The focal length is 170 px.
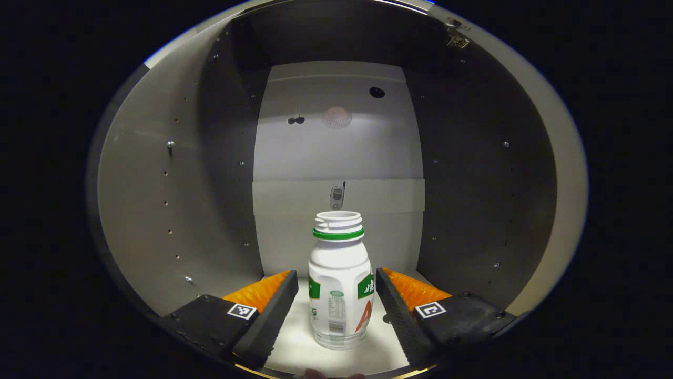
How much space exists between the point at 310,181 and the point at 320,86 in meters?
0.263

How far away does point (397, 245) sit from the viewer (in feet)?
1.099

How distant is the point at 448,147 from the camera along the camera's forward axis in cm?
23.3

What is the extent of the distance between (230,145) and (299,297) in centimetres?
33.7

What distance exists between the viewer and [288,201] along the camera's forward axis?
32.8 cm

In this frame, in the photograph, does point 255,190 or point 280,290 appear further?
point 255,190

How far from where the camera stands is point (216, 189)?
20.1 centimetres

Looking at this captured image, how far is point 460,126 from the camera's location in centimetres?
19.0

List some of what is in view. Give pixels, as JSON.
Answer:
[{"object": "cabinet", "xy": [157, 210]}]

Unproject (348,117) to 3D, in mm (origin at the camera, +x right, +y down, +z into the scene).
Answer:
(28, -181, 332)

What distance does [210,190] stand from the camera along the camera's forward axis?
187mm

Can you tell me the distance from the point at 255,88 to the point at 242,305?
0.425 m

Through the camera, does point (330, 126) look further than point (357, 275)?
Yes

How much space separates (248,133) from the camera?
29.4 cm

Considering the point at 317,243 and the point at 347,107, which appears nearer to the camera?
the point at 317,243

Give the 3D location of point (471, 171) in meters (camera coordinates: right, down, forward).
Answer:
(0.196, -0.032, 0.183)

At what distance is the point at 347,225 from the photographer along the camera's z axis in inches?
4.63

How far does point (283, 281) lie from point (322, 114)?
13.74 inches
